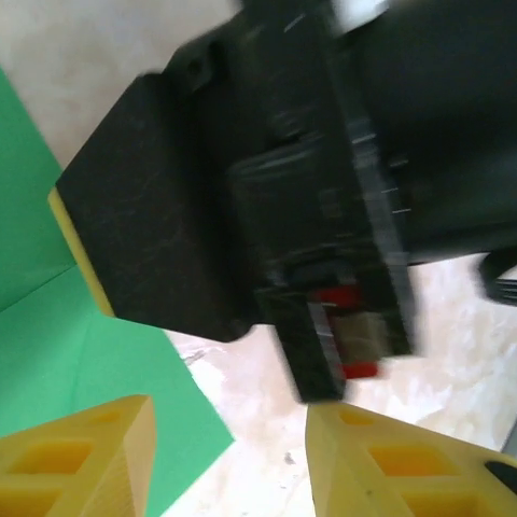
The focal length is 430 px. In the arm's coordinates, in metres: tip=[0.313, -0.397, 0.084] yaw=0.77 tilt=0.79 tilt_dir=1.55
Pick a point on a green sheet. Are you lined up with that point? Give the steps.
Green sheet: pixel (3, 347)
Spot straight below the gripper: (122, 370)
Error right in the picture ≈ -0.037 m
Error up in the picture ≈ 0.011 m
Picture right, in the arm's axes = (cos(yaw), sin(yaw)) = (cos(0.77), sin(0.77)) = (0.718, 0.696)
Picture up, in the arm's axes = (-sin(yaw), cos(yaw)) = (-0.696, 0.718)
Move = error right × picture right + error up × picture up = -0.037 × (0.718, 0.696) + 0.011 × (-0.696, 0.718) = (-0.034, -0.018) m
Goal = tip + move = (0.313, -0.397) + (-0.034, -0.018) = (0.279, -0.415) m
Length of the move = √((-0.034)² + (-0.018)²) = 0.038 m
Lined up (within 0.02 m)? 0.038 ≥ 0.02, so no
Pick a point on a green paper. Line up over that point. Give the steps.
Green paper: pixel (49, 360)
Spot straight below the gripper: (122, 370)
Error right in the picture ≈ -0.024 m
Error up in the picture ≈ 0.005 m
Picture right, in the arm's axes = (cos(yaw), sin(yaw)) = (cos(0.77), sin(0.77)) = (0.718, 0.696)
Picture up, in the arm's axes = (-sin(yaw), cos(yaw)) = (-0.696, 0.718)
Move = error right × picture right + error up × picture up = -0.024 × (0.718, 0.696) + 0.005 × (-0.696, 0.718) = (-0.021, -0.013) m
Goal = tip + move = (0.313, -0.397) + (-0.021, -0.013) = (0.292, -0.410) m
Length of the move = √((-0.021)² + (-0.013)²) = 0.025 m
Already lined up (within 0.02 m)? 0.025 ≥ 0.02, so no
